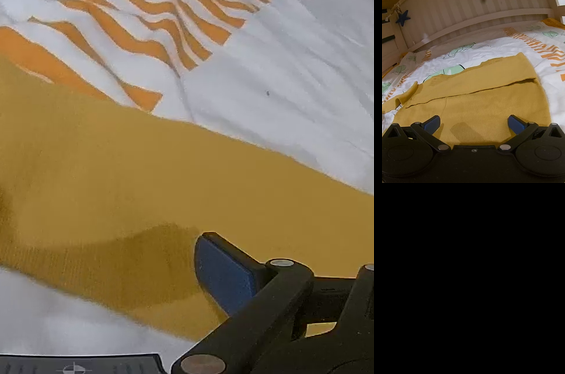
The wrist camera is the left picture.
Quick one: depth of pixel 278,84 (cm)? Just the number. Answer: 28.3
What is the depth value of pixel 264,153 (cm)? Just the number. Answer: 21.4
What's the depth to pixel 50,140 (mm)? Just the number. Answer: 161
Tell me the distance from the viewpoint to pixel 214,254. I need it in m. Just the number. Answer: 0.131
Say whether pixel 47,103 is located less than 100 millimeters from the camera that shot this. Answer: No.
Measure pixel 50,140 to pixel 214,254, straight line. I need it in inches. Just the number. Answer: 3.1
